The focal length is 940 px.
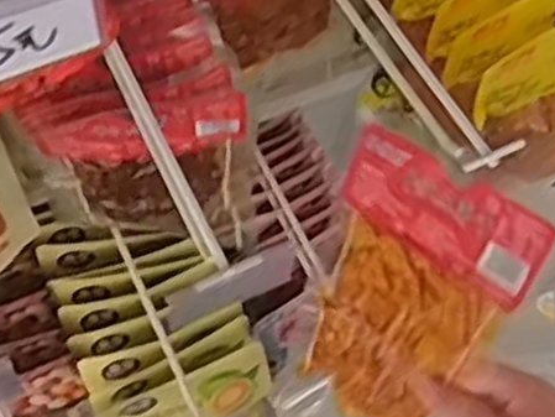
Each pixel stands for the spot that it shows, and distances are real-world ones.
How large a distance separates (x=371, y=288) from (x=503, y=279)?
3.90 inches

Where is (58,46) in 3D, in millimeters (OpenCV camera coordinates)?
(-70, -52, 295)

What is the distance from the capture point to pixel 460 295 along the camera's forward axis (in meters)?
0.600

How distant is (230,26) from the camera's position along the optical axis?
793mm

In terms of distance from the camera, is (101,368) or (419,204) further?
(101,368)

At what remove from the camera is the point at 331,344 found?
0.675 m

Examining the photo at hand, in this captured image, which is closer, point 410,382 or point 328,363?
point 410,382

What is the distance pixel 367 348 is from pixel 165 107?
218 mm

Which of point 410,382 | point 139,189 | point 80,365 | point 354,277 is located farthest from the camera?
point 80,365

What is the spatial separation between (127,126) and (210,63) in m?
0.083

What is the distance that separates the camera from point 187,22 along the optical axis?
2.315 ft

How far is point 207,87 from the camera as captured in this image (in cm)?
67.0

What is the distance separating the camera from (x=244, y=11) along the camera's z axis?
2.588ft

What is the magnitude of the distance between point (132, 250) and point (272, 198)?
14.9cm

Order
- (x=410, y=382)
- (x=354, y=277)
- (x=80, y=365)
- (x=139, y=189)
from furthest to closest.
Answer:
(x=80, y=365), (x=139, y=189), (x=354, y=277), (x=410, y=382)

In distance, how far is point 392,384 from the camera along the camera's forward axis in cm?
62.5

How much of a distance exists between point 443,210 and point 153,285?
378 mm

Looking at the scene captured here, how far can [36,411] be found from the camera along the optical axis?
95.8 cm

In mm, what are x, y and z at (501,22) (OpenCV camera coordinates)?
(164, -136, 697)

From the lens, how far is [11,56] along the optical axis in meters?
0.290

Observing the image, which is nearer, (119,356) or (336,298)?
(336,298)

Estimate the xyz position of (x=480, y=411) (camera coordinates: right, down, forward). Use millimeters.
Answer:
(123, 123, 580)

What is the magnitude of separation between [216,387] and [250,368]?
38 millimetres
